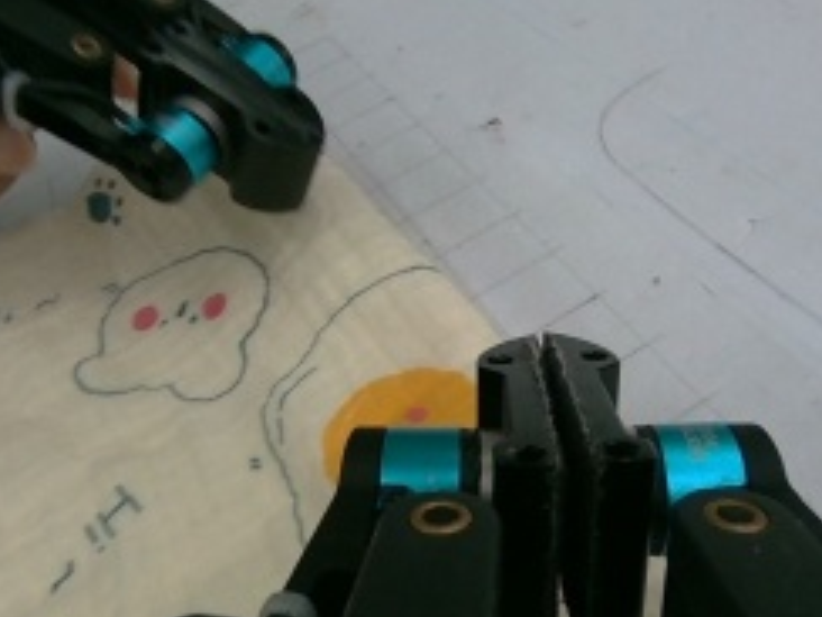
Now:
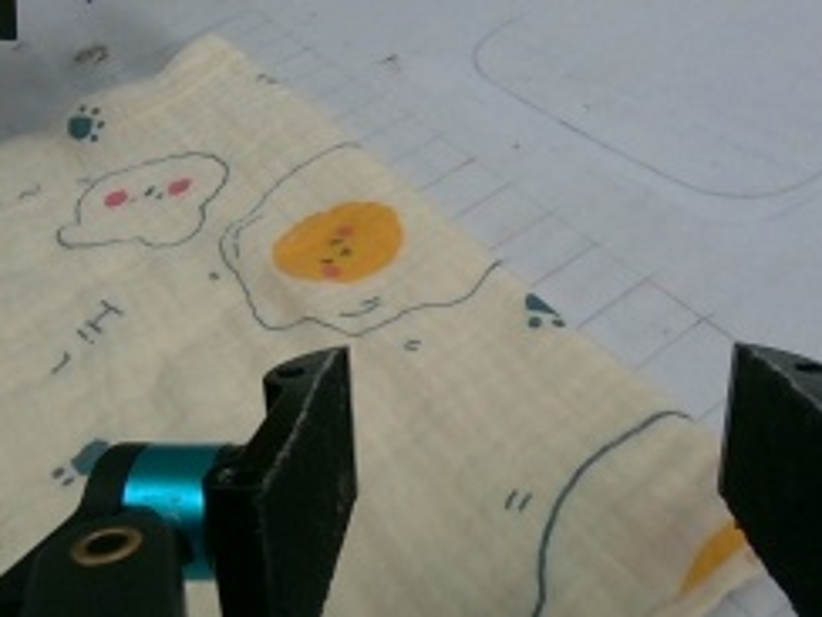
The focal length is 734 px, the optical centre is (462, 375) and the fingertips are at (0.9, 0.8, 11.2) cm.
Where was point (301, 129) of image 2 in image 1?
[355, 232]
